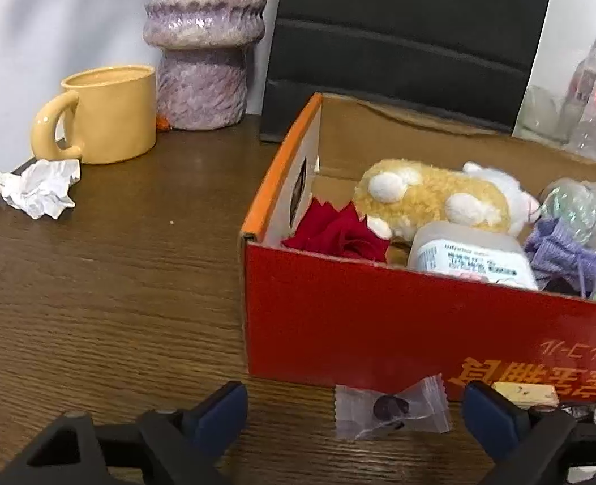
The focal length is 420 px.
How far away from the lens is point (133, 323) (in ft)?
0.66

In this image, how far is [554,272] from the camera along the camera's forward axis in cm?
21.3

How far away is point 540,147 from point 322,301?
0.28m

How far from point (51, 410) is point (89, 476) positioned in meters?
0.12

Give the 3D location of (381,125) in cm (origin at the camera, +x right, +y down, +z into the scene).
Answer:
(6.6, -9.6, 33.3)

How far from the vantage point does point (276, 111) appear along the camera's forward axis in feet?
1.36

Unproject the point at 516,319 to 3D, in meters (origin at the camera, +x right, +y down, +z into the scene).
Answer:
(0.079, 0.027, 0.138)

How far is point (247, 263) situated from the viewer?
0.14 m

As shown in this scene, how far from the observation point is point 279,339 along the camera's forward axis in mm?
162

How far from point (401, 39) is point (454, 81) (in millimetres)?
67

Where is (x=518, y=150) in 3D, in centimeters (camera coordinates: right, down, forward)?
(18.5, -8.3, 32.1)

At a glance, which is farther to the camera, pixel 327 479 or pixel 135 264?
pixel 135 264

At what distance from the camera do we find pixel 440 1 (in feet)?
1.11

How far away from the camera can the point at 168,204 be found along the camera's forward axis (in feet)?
1.00

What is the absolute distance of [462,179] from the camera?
240 mm

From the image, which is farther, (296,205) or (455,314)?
(296,205)

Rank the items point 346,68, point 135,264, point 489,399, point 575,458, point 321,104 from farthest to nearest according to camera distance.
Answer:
1. point 346,68
2. point 321,104
3. point 135,264
4. point 489,399
5. point 575,458

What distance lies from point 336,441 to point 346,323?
0.164 feet

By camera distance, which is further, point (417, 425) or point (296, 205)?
point (296, 205)

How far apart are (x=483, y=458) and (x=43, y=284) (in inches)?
9.87

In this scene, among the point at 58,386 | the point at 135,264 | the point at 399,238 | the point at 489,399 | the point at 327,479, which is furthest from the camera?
the point at 399,238

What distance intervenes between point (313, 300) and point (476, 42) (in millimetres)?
336

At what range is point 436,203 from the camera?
0.782ft
